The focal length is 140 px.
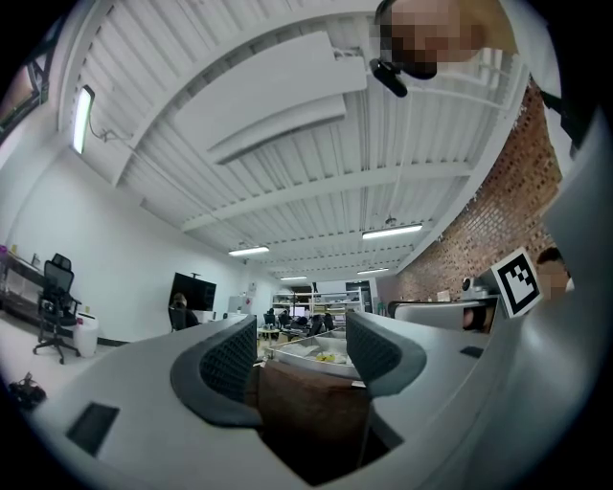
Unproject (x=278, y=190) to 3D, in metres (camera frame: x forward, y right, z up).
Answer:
(2.155, -0.410, 0.797)

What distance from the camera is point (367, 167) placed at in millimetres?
1755

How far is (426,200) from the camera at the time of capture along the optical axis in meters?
2.205

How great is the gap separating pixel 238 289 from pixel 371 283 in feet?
14.837

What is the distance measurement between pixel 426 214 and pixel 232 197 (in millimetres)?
3970

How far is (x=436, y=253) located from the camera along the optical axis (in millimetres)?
2766

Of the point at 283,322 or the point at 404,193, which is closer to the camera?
the point at 404,193

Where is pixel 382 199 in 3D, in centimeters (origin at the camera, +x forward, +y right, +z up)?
(229.1, 136.9, 74.5)

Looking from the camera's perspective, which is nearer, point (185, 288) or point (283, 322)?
point (185, 288)

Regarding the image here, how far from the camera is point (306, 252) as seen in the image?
4344 millimetres

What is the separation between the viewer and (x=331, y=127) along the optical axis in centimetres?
130.0

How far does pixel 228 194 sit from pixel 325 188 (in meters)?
1.616

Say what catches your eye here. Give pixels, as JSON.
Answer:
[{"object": "brown cloth", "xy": [307, 412]}]

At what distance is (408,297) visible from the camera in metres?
4.246

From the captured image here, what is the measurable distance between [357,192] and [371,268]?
3.331 metres

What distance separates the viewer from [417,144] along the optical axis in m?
1.328

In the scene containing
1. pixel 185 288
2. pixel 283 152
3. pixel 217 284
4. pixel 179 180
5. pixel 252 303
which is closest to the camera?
pixel 283 152

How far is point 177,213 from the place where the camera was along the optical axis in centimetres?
259.6
